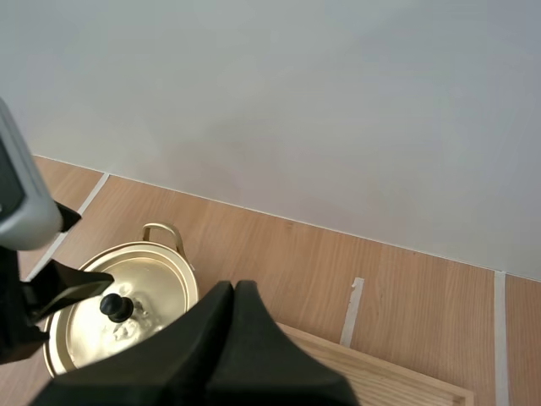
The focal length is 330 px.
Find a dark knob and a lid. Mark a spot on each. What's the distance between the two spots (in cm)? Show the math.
Dark knob: pixel (115, 306), depth ≈ 33.2 cm
Lid: pixel (153, 291), depth ≈ 36.8 cm
Gap in the image plane ≈ 2.7 cm
Depth gap = 36.8 - 33.2 = 3.6 cm
Distance = √(gap in the image plane² + depth gap²) = √(2.7² + 3.6²) = 4.5 cm
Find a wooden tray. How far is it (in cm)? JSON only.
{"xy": [380, 382], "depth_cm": 34.9}
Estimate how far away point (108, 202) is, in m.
0.539
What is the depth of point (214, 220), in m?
0.498
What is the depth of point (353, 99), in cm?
27.4
